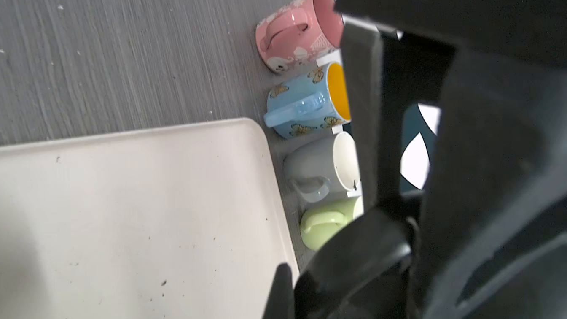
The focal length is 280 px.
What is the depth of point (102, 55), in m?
0.260
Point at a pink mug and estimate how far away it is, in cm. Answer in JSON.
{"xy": [299, 32], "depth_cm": 39.4}
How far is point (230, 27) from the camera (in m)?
0.404
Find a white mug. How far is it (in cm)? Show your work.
Position in the image: (322, 169)
Edges: (314, 141), (329, 192)
Size in the image = sqrt((329 - 314)**2 + (192 - 141)**2) = 53 px
True size ~ 7.2 cm
Distance from the camera = focal length * true size / size in the image = 280 * 7.2 / 53 = 38.0 cm
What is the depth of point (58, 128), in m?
0.224
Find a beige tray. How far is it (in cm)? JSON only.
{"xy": [111, 245], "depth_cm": 23.7}
